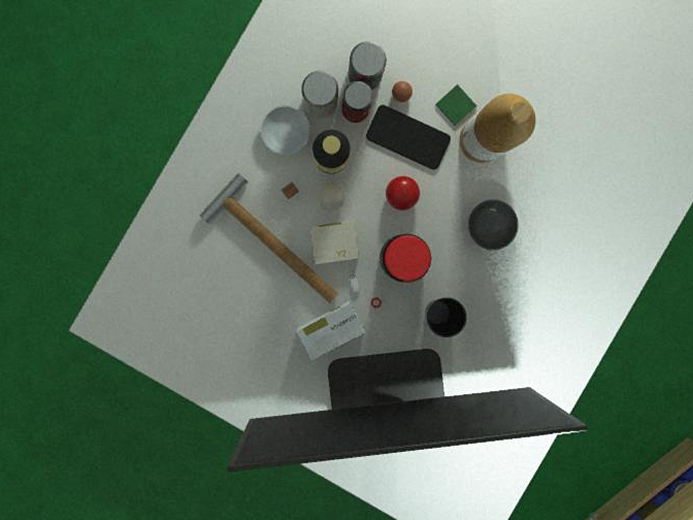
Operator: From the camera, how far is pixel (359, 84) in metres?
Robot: 1.38 m
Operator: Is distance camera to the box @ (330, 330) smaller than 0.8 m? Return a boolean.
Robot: False
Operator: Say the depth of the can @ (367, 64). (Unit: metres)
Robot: 1.39 m
